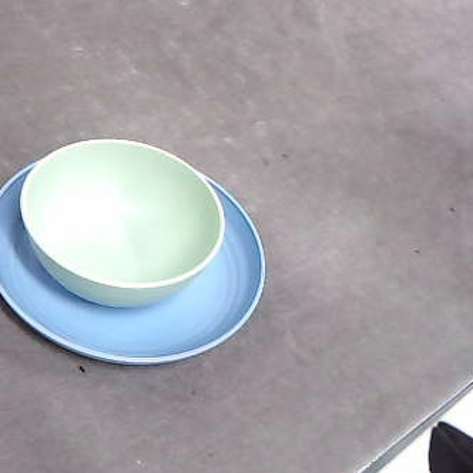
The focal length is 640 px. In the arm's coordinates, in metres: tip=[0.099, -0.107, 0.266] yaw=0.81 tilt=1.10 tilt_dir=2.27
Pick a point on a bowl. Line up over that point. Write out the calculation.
Bowl: pixel (120, 220)
Going straight down, the gripper lands: below the image
Error right in the image: about -0.011 m
Error up in the image: about 0.311 m
Image right, in the arm's axes = (cos(yaw), sin(yaw)) = (cos(0.81), sin(0.81)) = (0.689, 0.724)
Image up, in the arm's axes = (-sin(yaw), cos(yaw)) = (-0.724, 0.689)
Move = error right * image right + error up * image up = -0.011 * (0.689, 0.724) + 0.311 * (-0.724, 0.689) = (-0.233, 0.206) m
New position = tip + move = (0.099, -0.107) + (-0.233, 0.206) = (-0.134, 0.099) m
Distance to move = sqrt((-0.233)^2 + 0.206^2) = 0.311 m
Lined up to begin with (within 0.02 m)? 0.311 >= 0.02, so no
